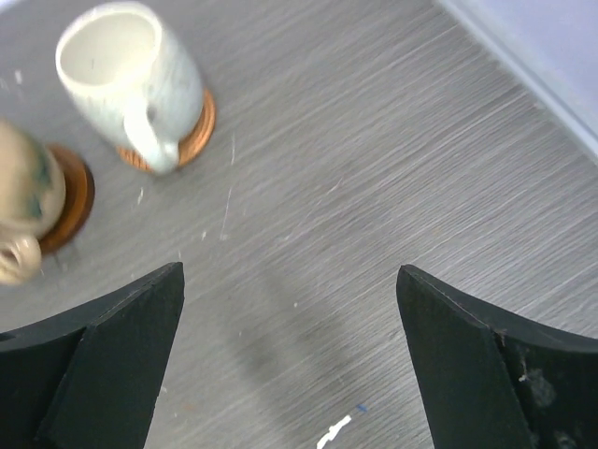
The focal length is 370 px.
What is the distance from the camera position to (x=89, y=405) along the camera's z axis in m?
0.08

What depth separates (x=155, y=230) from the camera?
1.026 feet

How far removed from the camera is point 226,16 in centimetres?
37.0

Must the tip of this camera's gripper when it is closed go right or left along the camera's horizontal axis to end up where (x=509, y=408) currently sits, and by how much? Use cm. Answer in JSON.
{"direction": "right", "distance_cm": 4.5}

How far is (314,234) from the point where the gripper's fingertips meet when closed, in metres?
0.15

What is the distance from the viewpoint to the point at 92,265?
0.31 m

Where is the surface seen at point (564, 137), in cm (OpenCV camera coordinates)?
(21.7, -7.4, 29.1)

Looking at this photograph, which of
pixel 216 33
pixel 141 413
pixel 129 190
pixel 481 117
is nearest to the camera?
pixel 141 413

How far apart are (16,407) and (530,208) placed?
12.53 inches

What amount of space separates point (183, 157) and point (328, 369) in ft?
0.69

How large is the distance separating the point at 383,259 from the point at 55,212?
262 mm

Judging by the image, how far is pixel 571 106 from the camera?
0.30 metres

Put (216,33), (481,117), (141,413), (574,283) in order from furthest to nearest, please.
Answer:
(216,33) > (481,117) > (574,283) > (141,413)

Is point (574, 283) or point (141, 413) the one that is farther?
point (574, 283)

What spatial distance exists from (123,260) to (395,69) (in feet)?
0.95

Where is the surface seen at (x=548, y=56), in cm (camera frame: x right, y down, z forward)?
(21.6, -14.6, 30.7)

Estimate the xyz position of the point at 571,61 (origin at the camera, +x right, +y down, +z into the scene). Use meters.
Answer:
(0.229, -0.138, 0.300)

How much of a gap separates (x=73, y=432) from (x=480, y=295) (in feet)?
0.86

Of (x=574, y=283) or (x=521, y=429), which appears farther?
(x=574, y=283)

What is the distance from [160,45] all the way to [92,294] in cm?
20.2

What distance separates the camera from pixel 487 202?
284 mm

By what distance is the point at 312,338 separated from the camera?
272 millimetres

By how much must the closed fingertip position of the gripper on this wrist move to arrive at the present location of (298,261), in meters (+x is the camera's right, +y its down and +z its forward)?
(0.006, 0.008, 0.140)

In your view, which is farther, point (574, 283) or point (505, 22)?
point (505, 22)

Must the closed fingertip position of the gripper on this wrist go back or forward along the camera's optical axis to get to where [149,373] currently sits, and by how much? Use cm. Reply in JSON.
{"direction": "back", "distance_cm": 3.4}

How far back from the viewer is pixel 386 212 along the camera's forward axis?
11.49 inches

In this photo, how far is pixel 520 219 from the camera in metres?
0.28
